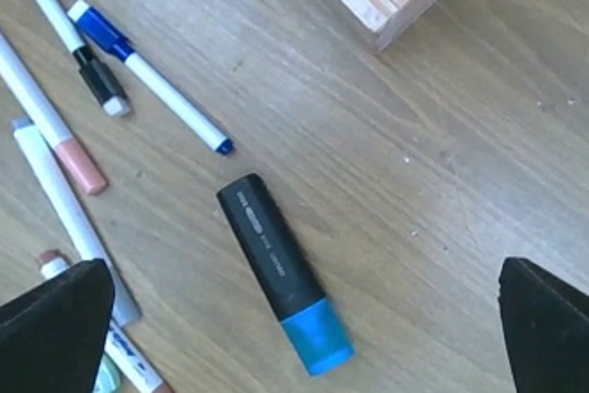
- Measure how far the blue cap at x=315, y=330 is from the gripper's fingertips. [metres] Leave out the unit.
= 0.204
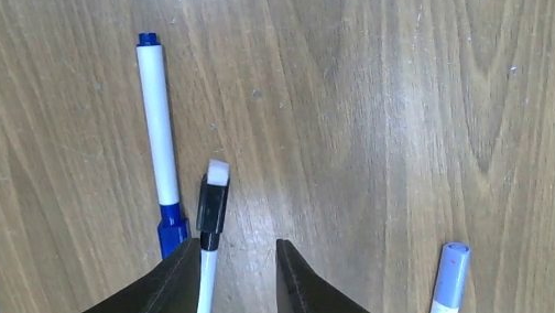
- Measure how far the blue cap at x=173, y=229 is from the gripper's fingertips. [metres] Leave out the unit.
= 0.053
